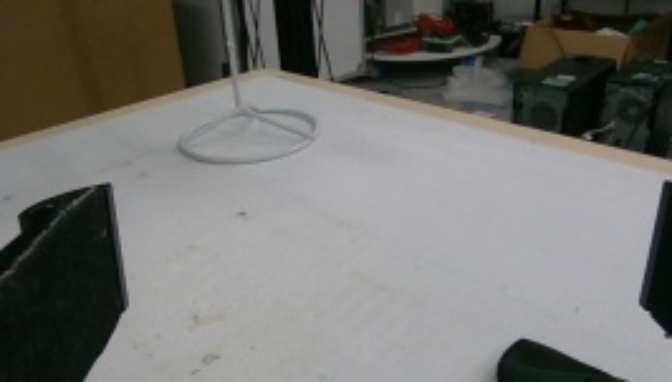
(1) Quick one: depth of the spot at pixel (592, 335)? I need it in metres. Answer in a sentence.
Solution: From the viewpoint of this photo, the spot at pixel (592, 335) is 0.268 m away.
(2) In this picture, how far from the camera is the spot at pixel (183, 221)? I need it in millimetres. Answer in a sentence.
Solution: From the viewpoint of this photo, the spot at pixel (183, 221) is 393 mm away.
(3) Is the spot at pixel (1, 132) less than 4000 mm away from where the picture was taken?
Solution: yes
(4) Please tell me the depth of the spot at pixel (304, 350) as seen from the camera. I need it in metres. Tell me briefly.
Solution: The spot at pixel (304, 350) sits 0.270 m from the camera.
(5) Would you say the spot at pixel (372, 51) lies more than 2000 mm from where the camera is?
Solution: yes
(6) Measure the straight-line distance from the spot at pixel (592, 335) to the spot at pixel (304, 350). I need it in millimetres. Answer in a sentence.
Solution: The estimated distance from the spot at pixel (304, 350) to the spot at pixel (592, 335) is 139 mm.
